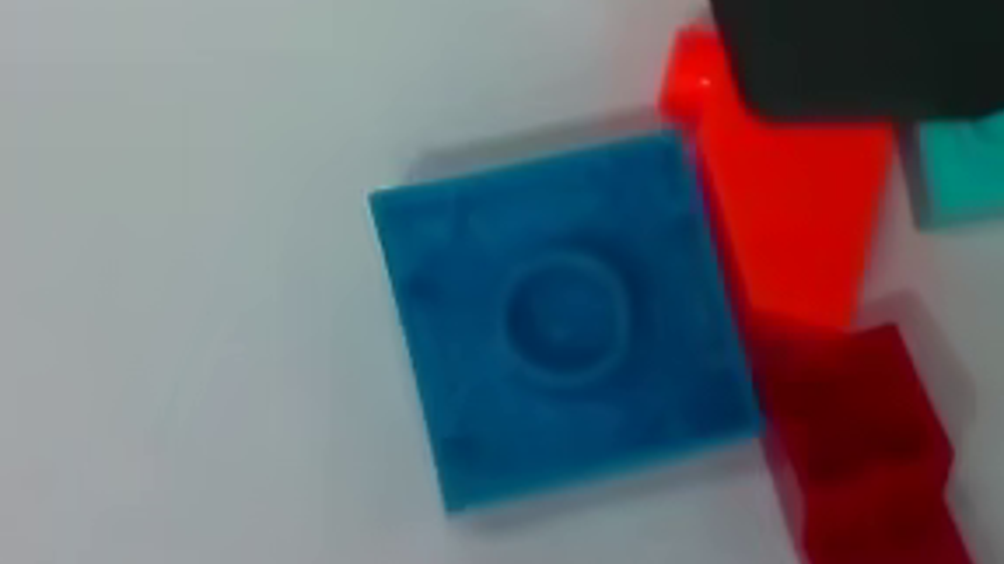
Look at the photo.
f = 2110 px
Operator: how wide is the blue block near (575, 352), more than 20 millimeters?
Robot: yes
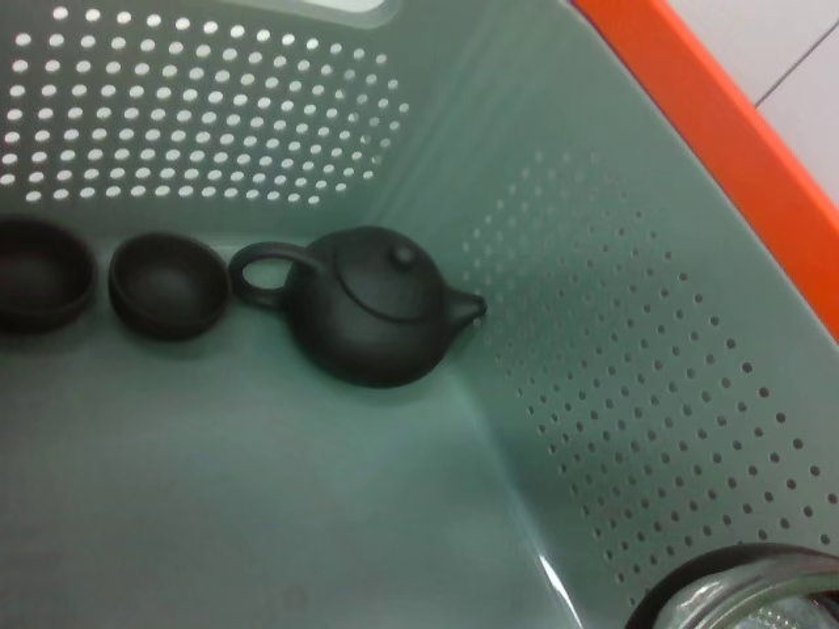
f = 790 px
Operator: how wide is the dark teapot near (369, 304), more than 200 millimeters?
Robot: no
